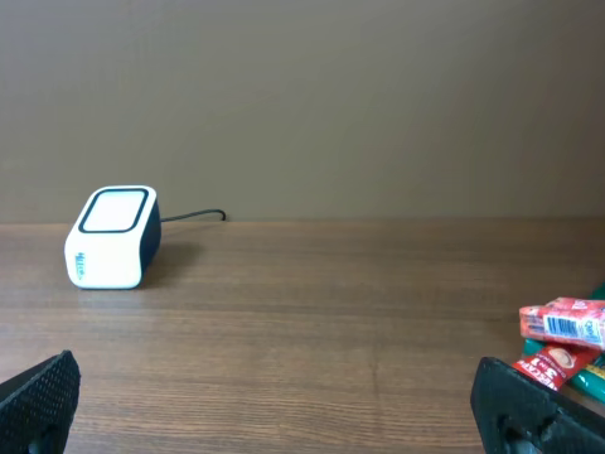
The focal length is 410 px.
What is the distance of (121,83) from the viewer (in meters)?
0.544

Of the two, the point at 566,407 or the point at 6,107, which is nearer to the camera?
the point at 566,407

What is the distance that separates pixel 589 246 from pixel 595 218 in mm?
100

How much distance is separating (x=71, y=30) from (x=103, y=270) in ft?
1.063

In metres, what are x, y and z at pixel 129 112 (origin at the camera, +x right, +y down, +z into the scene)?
(-0.245, -0.161, 0.562)

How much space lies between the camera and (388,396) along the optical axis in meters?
0.328

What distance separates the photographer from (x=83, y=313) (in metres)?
0.423

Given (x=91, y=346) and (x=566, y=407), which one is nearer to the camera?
(x=566, y=407)

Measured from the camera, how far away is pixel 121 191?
511 mm

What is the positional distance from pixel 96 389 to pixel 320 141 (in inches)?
16.06

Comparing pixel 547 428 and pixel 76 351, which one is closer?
pixel 547 428

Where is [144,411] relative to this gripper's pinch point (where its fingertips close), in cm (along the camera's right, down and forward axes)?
(-11.8, 11.0, 21.7)

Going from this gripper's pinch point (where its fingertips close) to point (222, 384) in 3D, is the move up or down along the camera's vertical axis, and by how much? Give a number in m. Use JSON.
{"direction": "down", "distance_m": 0.097}

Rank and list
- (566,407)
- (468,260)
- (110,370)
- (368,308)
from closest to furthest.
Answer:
1. (566,407)
2. (110,370)
3. (368,308)
4. (468,260)

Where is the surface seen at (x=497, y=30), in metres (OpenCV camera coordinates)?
(0.240, -0.243, 0.518)

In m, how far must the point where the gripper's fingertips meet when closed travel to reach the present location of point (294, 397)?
0.252

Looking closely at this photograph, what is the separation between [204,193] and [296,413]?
15.25 inches

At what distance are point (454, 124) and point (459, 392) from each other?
14.58 inches

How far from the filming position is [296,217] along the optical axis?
63.2 cm

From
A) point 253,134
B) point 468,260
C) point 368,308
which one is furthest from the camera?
point 253,134

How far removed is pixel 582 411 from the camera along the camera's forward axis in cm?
7.1

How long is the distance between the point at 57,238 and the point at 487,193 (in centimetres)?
63.8

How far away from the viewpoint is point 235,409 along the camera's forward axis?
316mm

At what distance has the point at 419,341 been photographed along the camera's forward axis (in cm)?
38.6

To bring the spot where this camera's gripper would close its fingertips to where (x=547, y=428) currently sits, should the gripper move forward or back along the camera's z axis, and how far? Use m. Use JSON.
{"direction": "back", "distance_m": 0.022}

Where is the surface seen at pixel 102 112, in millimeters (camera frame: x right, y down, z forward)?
(-284, -162, 562)

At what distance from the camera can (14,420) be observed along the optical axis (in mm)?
69
